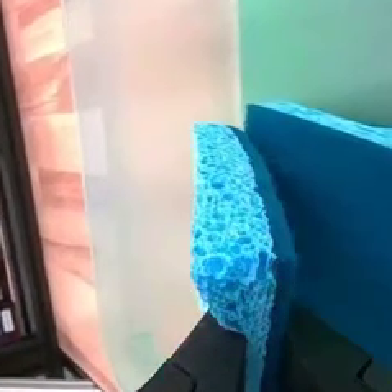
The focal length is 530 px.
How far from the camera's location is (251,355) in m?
0.09

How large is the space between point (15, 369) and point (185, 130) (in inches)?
14.38

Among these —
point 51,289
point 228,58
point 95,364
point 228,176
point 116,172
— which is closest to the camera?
point 228,176

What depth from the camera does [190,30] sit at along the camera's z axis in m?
0.24

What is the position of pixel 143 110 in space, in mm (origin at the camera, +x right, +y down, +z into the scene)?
(-28, -46, 292)

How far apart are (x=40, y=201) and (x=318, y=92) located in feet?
1.21

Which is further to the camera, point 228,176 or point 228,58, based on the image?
point 228,58

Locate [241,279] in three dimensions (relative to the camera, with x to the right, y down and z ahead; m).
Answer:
(0.007, 0.013, 0.084)

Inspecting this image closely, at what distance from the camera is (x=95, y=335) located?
0.43 metres

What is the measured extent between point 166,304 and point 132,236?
0.05 metres

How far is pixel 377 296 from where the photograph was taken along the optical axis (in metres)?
0.12

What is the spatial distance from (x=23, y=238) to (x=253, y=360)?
1.527 ft

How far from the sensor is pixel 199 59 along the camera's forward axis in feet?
0.79

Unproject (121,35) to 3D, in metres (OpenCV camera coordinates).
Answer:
(-0.040, -0.087, 0.299)

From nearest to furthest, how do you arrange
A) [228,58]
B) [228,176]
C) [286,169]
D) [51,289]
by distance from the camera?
1. [228,176]
2. [286,169]
3. [228,58]
4. [51,289]

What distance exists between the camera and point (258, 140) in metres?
0.15

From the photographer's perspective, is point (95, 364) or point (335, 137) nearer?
point (335, 137)

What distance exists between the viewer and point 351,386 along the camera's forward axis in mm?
65

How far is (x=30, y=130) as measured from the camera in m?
0.48

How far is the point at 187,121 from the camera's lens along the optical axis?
257mm

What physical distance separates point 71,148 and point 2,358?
24.2 cm

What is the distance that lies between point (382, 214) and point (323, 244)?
18 mm
